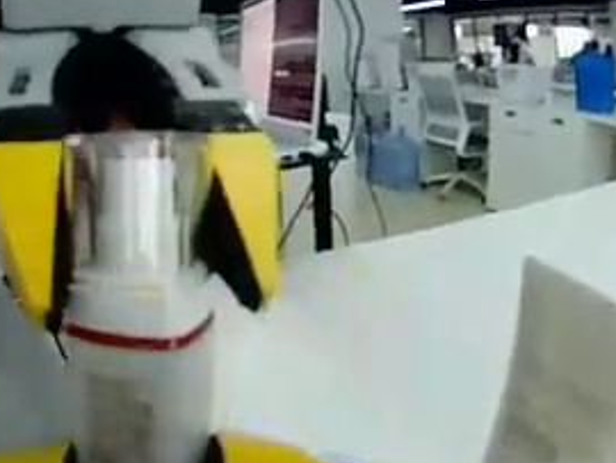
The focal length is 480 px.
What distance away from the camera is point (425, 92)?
349.6 cm

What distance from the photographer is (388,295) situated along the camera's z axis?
20.59 inches

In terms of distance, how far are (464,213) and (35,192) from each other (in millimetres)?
3151

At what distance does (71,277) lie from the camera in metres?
0.09

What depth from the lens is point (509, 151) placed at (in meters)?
2.80

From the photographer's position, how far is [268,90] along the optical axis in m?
0.77

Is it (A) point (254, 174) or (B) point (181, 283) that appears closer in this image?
(B) point (181, 283)

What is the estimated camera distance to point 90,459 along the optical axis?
0.294 feet

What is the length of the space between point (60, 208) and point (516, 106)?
3039 mm

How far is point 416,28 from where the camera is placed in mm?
5305

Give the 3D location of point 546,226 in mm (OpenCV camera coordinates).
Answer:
(393, -6, 708)

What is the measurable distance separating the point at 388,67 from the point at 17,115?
409.8 centimetres

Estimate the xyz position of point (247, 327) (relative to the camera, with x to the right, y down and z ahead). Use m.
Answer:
(-0.057, 0.094, 0.462)

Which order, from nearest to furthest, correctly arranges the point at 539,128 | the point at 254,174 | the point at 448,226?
the point at 254,174
the point at 448,226
the point at 539,128

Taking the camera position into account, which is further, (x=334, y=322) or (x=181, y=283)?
(x=334, y=322)

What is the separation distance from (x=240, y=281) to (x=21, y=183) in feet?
0.17

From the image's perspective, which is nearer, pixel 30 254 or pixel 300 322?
pixel 30 254

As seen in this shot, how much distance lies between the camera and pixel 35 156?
0.09 m

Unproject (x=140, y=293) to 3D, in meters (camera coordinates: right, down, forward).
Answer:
(-0.031, 0.012, 0.085)

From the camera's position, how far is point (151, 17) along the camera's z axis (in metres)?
0.16

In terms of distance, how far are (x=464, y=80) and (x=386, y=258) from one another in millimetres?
3188

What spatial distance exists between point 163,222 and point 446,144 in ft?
11.33

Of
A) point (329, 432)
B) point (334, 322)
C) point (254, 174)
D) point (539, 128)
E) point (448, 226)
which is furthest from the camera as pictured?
point (539, 128)
